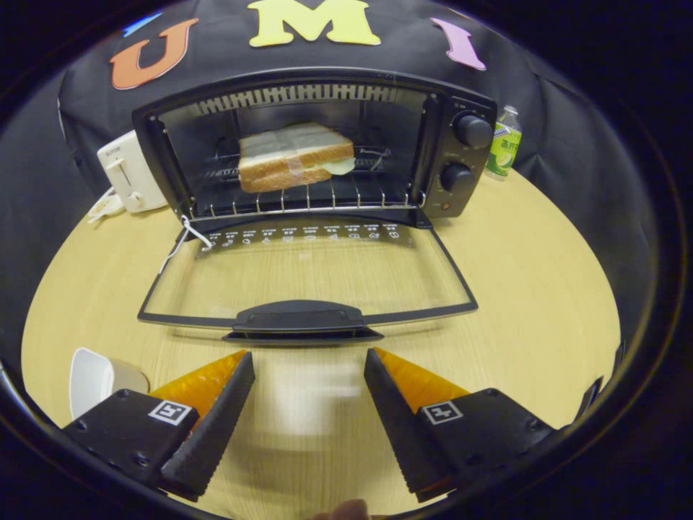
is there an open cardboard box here no
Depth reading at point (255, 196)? 8.7 inches
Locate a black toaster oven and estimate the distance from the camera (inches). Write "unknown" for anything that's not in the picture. (305, 144), 7.5 inches
